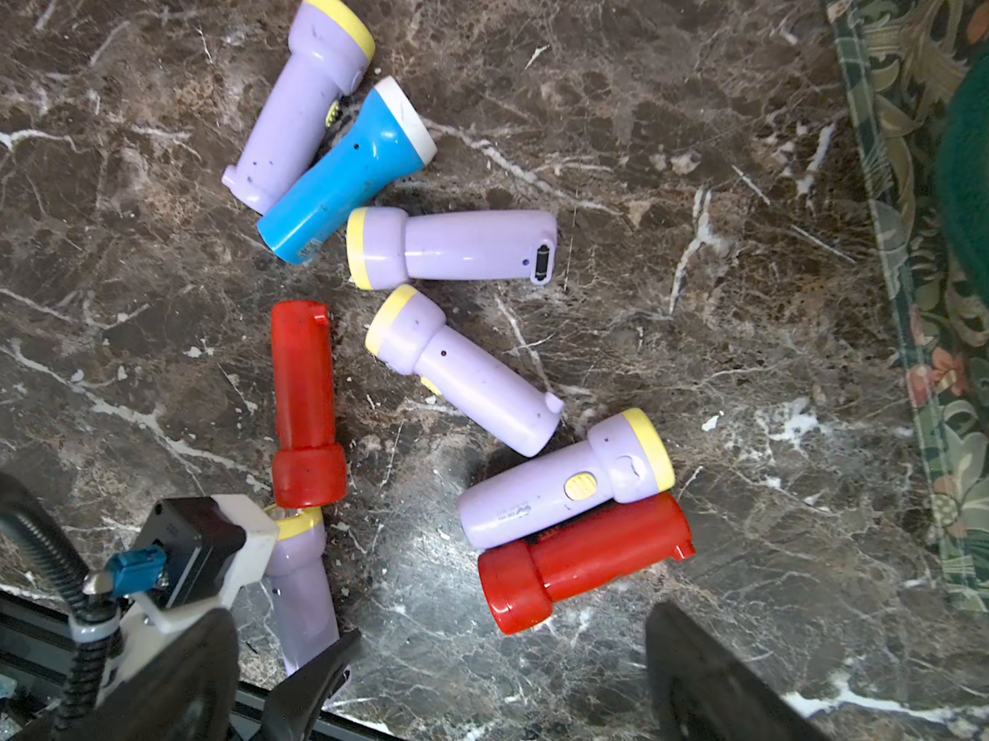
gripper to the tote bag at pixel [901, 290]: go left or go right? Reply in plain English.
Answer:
Relative to the end effector, the tote bag at pixel [901, 290] falls on the right.
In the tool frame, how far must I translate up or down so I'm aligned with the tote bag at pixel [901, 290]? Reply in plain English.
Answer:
The TCP, moving up or down in the gripper's own frame to center on the tote bag at pixel [901, 290], needs to go 0.023 m up.
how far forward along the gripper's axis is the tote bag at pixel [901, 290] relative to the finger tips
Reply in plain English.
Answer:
The approach depth from the fingertips to the tote bag at pixel [901, 290] is about 0.178 m.
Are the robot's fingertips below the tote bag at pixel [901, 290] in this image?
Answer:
Yes.
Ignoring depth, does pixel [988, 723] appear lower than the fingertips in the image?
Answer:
Yes.
